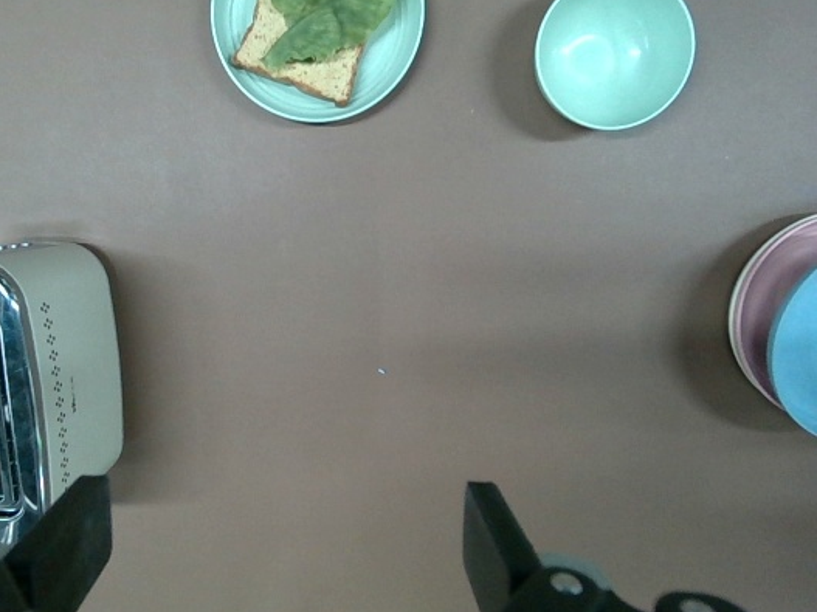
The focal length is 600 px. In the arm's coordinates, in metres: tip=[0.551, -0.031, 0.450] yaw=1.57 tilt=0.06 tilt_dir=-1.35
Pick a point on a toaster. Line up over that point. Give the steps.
Toaster: at (5, 323)
Where the gripper would land: (342, 303)
Gap right in the image: about -0.247 m
Gap up in the image: about 0.011 m, after correcting for the viewing angle (in raw pixels, the point is below the landing spot)
Image right, in the arm's axes = (cos(yaw), sin(yaw)) = (cos(1.57), sin(1.57)) = (0.001, 1.000)
Image up, in the arm's axes = (-sin(yaw), cos(yaw)) = (-1.000, 0.001)
Move = gap right * image right + gap up * image up = -0.247 * (0.001, 1.000) + 0.011 * (-1.000, 0.001) = (-0.011, -0.247) m
New position = tip + move = (0.551, -0.031) + (-0.011, -0.247) = (0.540, -0.278) m
Length of the move = sqrt((-0.011)^2 + (-0.247)^2) = 0.247 m
Lined up already (within 0.02 m)? 0.247 >= 0.02, so no
